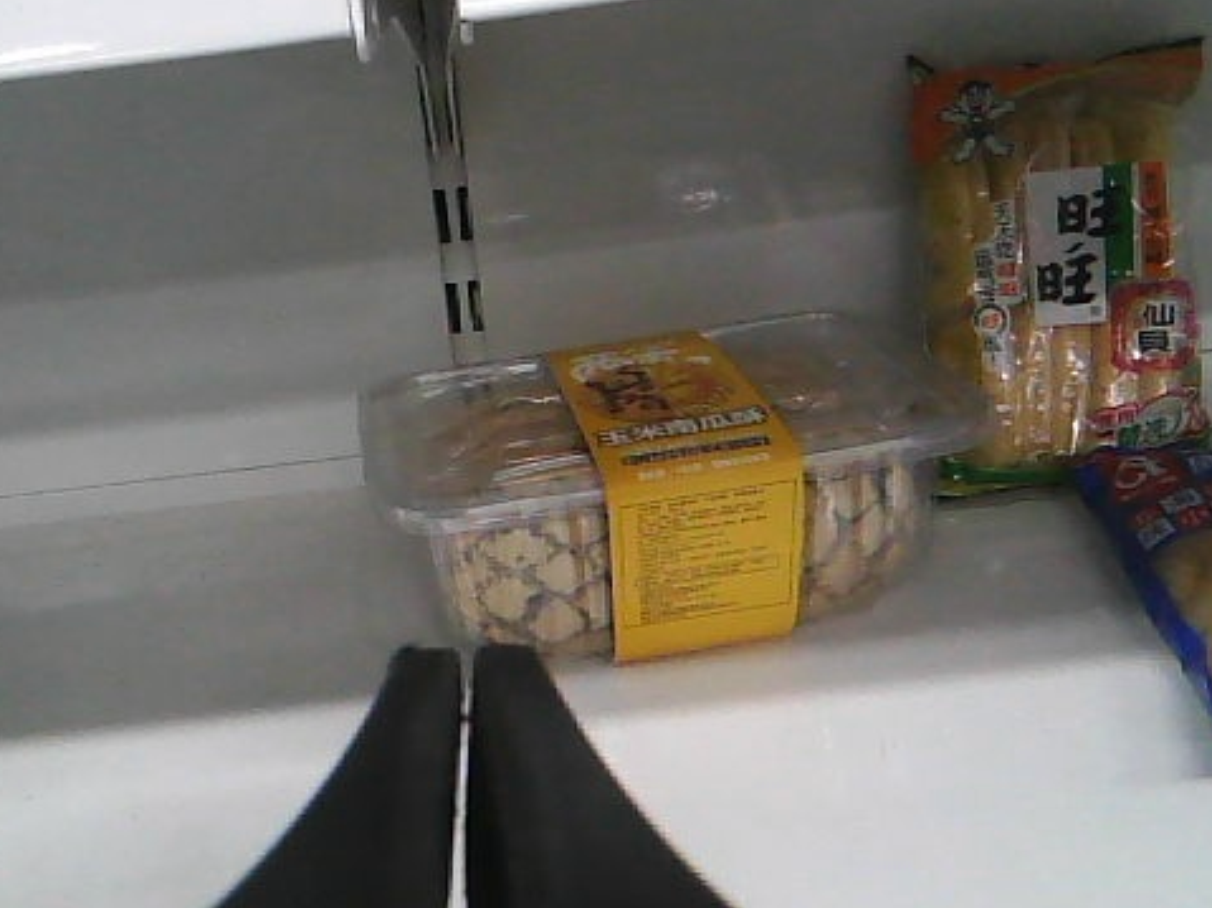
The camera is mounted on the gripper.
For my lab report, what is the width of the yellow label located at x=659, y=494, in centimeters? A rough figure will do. 7
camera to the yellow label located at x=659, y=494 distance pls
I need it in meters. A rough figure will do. 0.46
